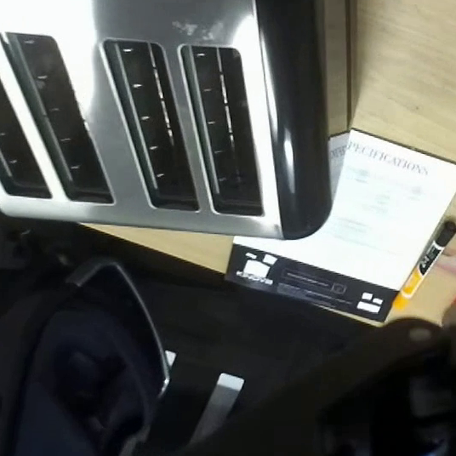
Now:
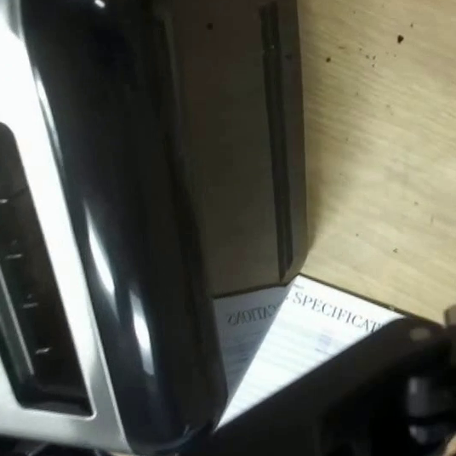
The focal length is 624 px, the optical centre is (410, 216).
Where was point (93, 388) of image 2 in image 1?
[266, 200]
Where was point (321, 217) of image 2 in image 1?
[364, 85]
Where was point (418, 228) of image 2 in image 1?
[433, 92]
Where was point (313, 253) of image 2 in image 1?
[358, 111]
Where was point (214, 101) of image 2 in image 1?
[330, 23]
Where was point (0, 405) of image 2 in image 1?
[202, 211]
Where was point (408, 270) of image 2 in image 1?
[426, 121]
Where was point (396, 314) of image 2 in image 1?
[416, 153]
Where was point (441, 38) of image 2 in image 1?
out of view
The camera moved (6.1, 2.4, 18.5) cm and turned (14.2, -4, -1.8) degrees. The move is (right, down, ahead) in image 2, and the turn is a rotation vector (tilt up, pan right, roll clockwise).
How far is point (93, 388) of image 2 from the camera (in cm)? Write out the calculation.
In image 1: (266, 200)
Lens distortion: small
With the camera's turn undone = (266, 200) rotated by (-14.2, 4, 1.8) degrees = (307, 352)
Parallax in x = 307 - 93 = 214 px
Pixels from centre = 307 - 410 = -103 px
Depth = (focal length * move right - pixels from centre * move ahead) / parallax = (624 * 6.1 - (-103) * 18.5) / 214 = (3806.4 - (-1905.5)) / 214 = 5711.9 / 214 = 26.7 cm
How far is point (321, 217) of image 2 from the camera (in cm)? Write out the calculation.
In image 1: (364, 85)
Lens distortion: small
With the camera's turn undone = (364, 85) rotated by (-14.2, 4, 1.8) degrees = (410, 241)
Parallax in x = 410 - 321 = 89 px
Pixels from centre = 410 - 410 = 0 px
Depth = (focal length * move right - pixels from centre * move ahead) / parallax = (624 * 6.1 - 0 * 18.5) / 89 = (3806.4 - 0) / 89 = 3806.4 / 89 = 42.8 cm
